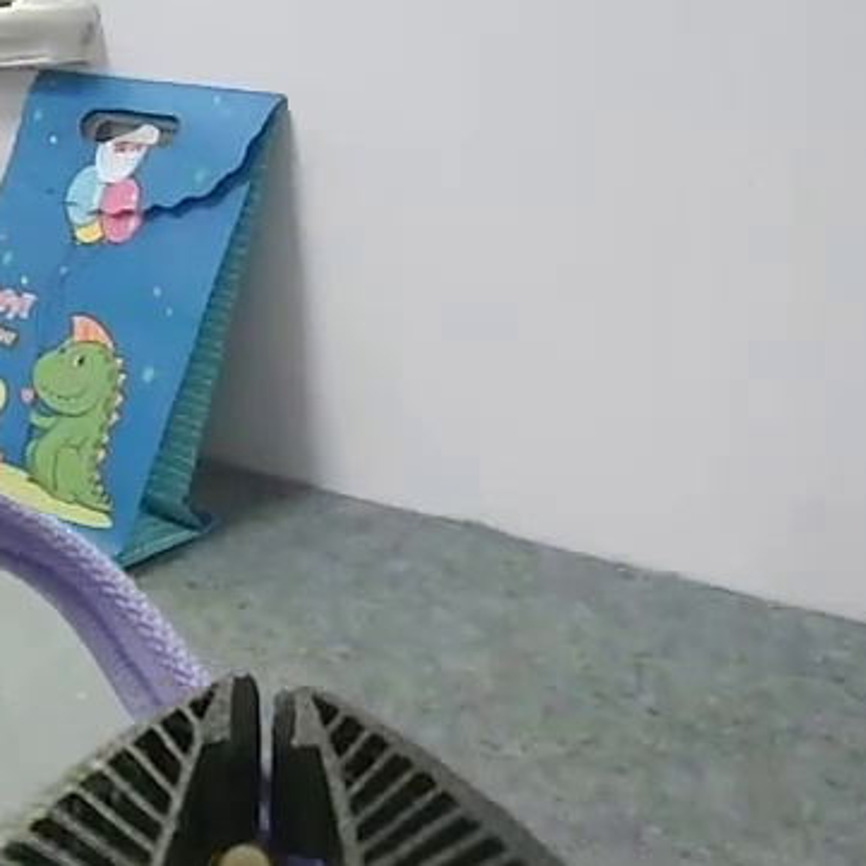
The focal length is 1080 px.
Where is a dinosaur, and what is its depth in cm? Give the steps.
Pixel: (77, 375)
Endpoints: (66, 501), (83, 315)
Size in pixels = sqrt((83 - 66)^2 + (501 - 315)^2) = 187 px
True size: about 10.4 cm
Distance from the camera = focal length * true size / size in pixels = 1080 * 10.4 / 187 = 60.1 cm
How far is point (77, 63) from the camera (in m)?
0.633
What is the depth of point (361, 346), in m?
0.592
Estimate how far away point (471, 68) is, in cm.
49.8
